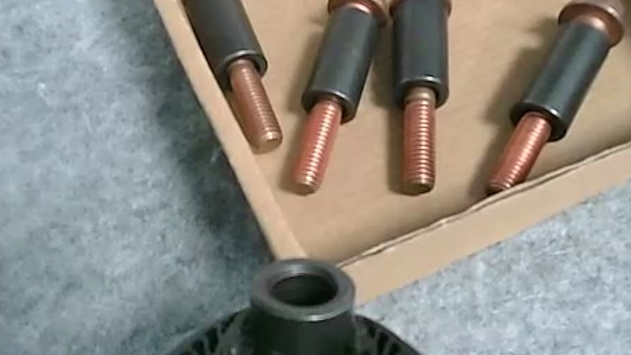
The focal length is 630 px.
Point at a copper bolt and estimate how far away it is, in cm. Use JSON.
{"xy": [324, 119], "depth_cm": 18.2}
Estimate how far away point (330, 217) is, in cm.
18.0
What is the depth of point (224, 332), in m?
0.117
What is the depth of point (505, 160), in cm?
17.4
